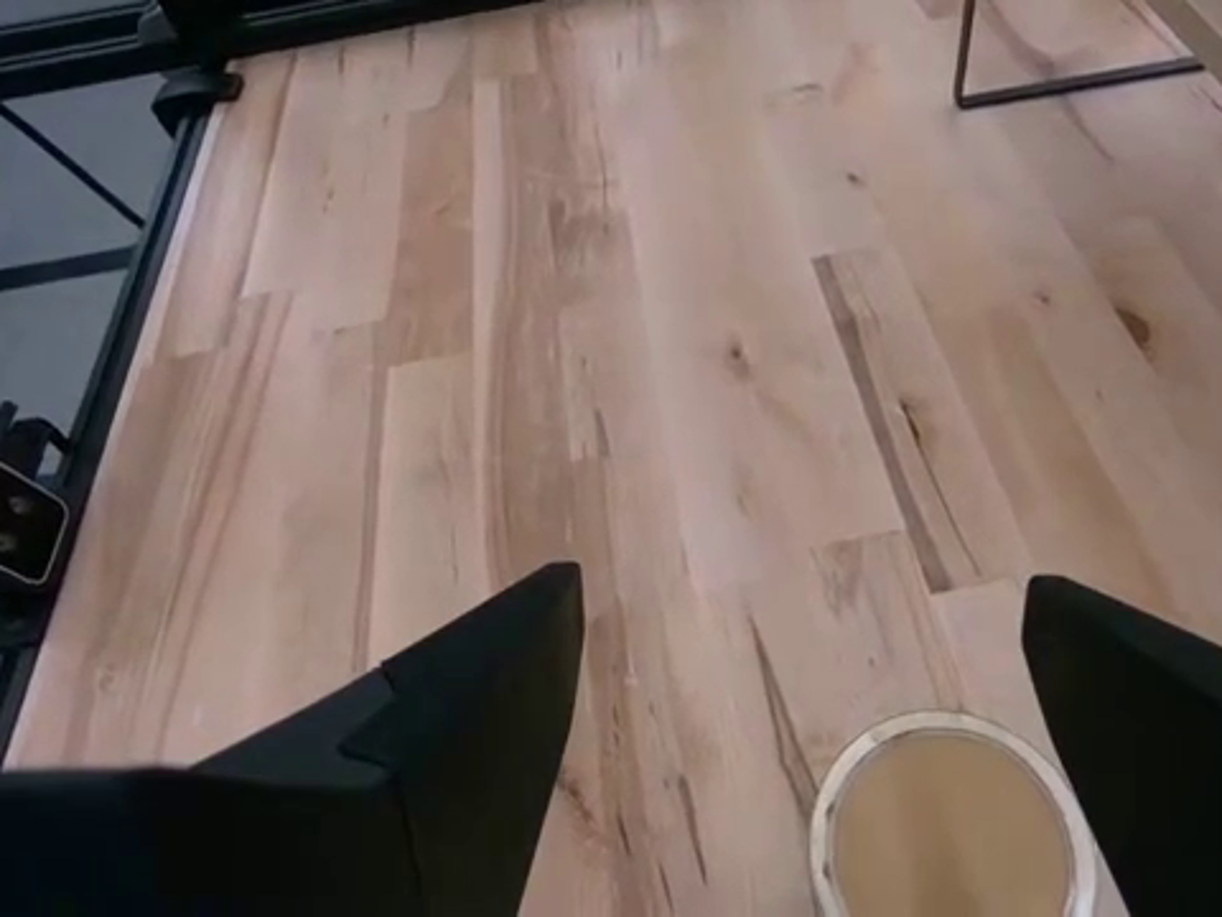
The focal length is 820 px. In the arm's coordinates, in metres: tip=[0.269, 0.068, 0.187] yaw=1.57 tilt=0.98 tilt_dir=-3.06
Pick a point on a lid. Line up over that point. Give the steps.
Lid: pixel (948, 821)
Going straight down, the gripper lands at: (829, 776)
Offset right in the image ≈ 0.024 m
Offset up in the image ≈ -0.009 m
Image right, in the arm's axes = (cos(yaw), sin(yaw)) = (cos(1.57), sin(1.57)) = (0.001, 1.000)
Image up, in the arm's axes = (-sin(yaw), cos(yaw)) = (-1.000, 0.001)
Move = offset right * image right + offset up * image up = 0.024 * (0.001, 1.000) + (-0.009) * (-1.000, 0.001) = (0.009, 0.024) m
Goal = tip + move = (0.269, 0.068) + (0.009, 0.024) = (0.278, 0.092) m
Distance to move = sqrt(0.009^2 + 0.024^2) = 0.026 m
Lined up before moving (within 0.02 m)? 0.026 >= 0.02, so no
